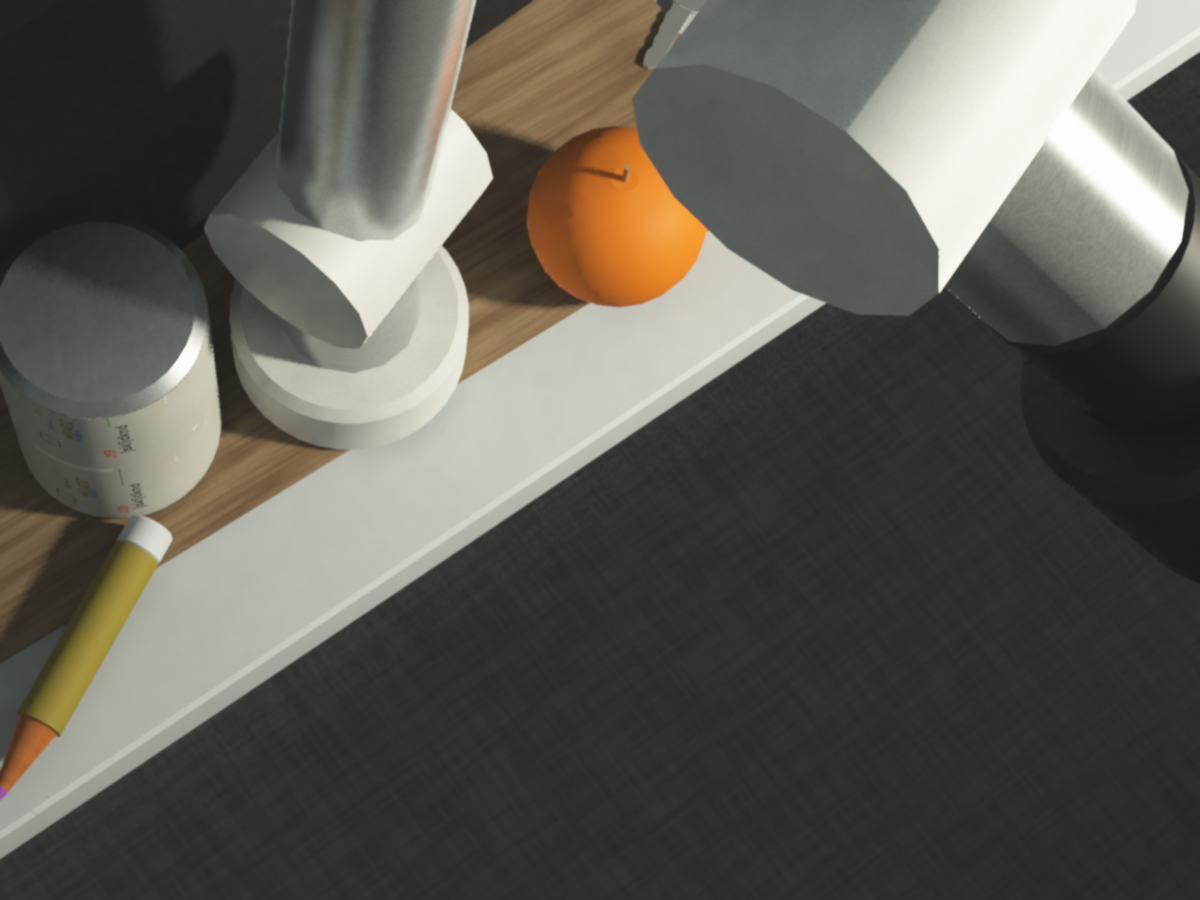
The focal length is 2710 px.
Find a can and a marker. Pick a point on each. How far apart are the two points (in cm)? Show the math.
Can: pixel (108, 366), depth ≈ 90.3 cm
Marker: pixel (84, 644), depth ≈ 96.4 cm
Gap in the image plane ≈ 9.9 cm
Depth gap = 96.4 − 90.3 = 6.1 cm
Total distance = √(gap in the image plane² + depth gap²) = √(9.9² + 6.1²) = 11.6 cm
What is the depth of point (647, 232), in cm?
99.6
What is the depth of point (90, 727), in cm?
97.4
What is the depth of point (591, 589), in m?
1.828
